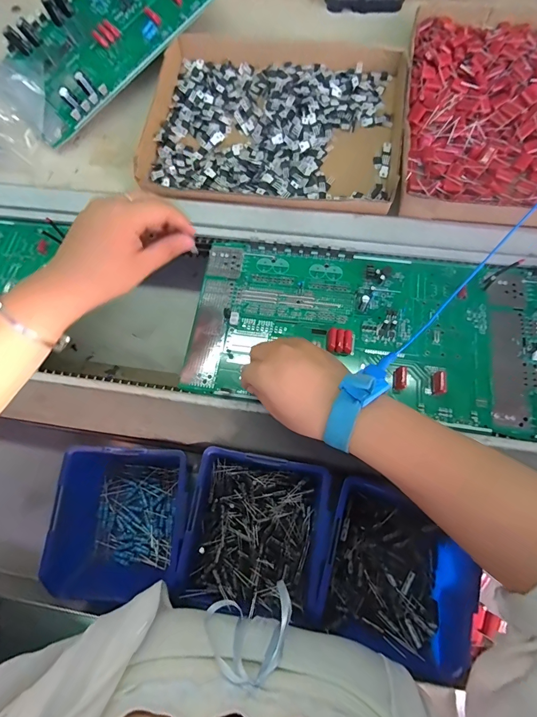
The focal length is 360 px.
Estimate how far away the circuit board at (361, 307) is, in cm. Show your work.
Edge pixels: (192, 320), (489, 362)
Actual size ≈ 31.7 cm
Apparent size = √((489 − 192)² + (362 − 320)²) = 300 px
Distance from the camera = focal length × actual size / apparent size = 360 × 31.7 / 300 = 38.0 cm
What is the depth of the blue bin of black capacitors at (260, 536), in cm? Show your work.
Edge pixels: (273, 458), (244, 612)
Actual size ≈ 14.4 cm
Apparent size = √((273 − 244)² + (612 − 458)²) = 157 px
Distance from the camera = focal length × actual size / apparent size = 360 × 14.4 / 157 = 33.0 cm
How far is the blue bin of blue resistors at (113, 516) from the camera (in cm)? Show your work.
Edge pixels: (115, 447), (115, 605)
Actual size ≈ 15.3 cm
Apparent size = 605 − 447 = 158 px
Distance from the camera = focal length × actual size / apparent size = 360 × 15.3 / 158 = 34.9 cm
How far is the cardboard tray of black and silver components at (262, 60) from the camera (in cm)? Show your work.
Edge pixels: (146, 115), (403, 136)
Actual size ≈ 32.6 cm
Apparent size = √((403 − 146)² + (136 − 115)²) = 258 px
Distance from the camera = focal length × actual size / apparent size = 360 × 32.6 / 258 = 45.5 cm
